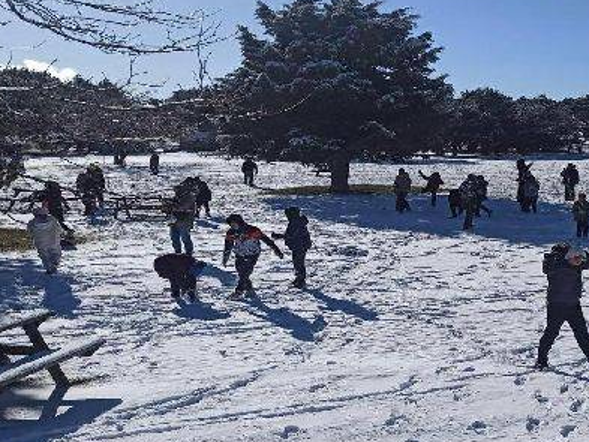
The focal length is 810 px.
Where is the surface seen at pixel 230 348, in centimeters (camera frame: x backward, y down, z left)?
(-1046, 164, 83)

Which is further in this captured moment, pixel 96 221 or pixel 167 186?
pixel 167 186

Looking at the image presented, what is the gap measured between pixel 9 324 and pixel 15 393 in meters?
0.74

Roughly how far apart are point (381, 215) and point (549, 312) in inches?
700

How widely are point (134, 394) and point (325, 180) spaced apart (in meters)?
35.3

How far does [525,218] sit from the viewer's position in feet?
83.7

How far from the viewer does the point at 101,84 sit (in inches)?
248

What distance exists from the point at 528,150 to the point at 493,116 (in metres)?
4.43

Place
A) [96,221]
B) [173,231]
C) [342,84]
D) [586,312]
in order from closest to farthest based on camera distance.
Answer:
[586,312], [173,231], [96,221], [342,84]

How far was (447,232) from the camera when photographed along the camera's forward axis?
22527mm

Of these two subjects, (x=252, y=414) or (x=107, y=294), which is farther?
(x=107, y=294)

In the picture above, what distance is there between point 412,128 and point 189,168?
21.0 meters

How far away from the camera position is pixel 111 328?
38.4 ft

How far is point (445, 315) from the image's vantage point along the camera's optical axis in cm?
1228

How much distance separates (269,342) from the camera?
35.2ft

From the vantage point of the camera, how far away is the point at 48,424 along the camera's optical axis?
7.73 meters

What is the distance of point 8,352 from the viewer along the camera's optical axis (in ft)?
30.2

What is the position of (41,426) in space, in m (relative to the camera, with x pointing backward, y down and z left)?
(-7.69, 1.94, 2.39)

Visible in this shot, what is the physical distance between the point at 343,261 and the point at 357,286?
3.00m

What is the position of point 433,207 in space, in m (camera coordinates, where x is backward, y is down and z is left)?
(-28.74, -0.48, -4.95)

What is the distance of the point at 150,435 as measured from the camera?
7.37 m

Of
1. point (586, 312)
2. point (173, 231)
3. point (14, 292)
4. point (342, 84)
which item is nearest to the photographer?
point (586, 312)

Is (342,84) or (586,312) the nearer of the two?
(586,312)
